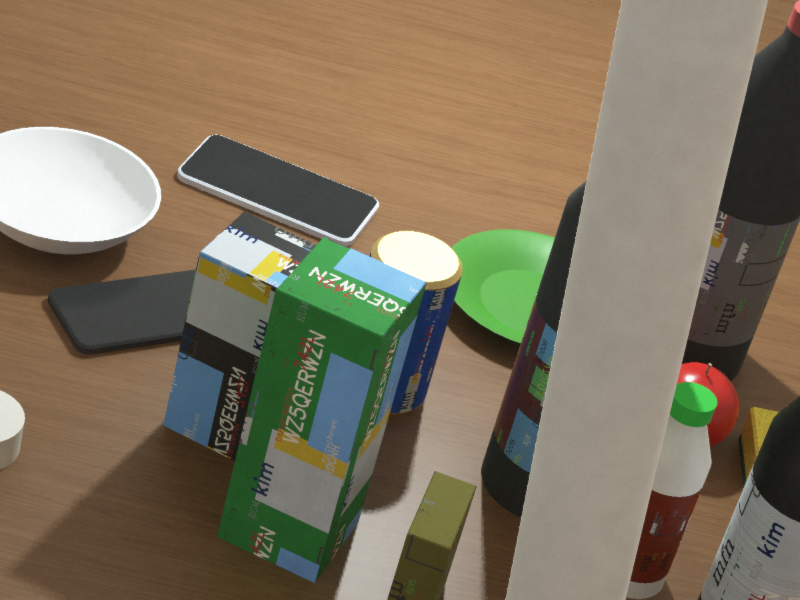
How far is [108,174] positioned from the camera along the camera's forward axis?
1.793 meters

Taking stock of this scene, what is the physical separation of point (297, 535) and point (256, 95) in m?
0.580

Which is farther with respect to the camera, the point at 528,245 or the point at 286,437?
the point at 528,245

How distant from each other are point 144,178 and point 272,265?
0.291 m

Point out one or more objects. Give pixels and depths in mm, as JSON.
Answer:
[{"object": "box", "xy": [432, 540], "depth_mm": 1432}, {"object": "bowl", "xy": [72, 190], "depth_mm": 1791}]

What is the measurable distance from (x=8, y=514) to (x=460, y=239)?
0.512 meters

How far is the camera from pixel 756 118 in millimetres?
1643

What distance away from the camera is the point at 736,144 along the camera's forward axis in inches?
65.33

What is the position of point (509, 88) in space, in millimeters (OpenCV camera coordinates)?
(98, -190, 2073)

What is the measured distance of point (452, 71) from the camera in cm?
207.4

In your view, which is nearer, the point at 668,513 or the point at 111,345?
the point at 668,513

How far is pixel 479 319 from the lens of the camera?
1.752m

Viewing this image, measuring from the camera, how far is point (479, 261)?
5.993ft

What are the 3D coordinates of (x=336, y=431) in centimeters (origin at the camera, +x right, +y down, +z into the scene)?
(-4.0, 8.2, 143.8)

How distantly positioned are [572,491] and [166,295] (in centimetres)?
60.7

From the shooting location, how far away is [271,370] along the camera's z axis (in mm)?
1435

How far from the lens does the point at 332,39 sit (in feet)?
6.800

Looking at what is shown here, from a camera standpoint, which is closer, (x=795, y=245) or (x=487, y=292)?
(x=487, y=292)
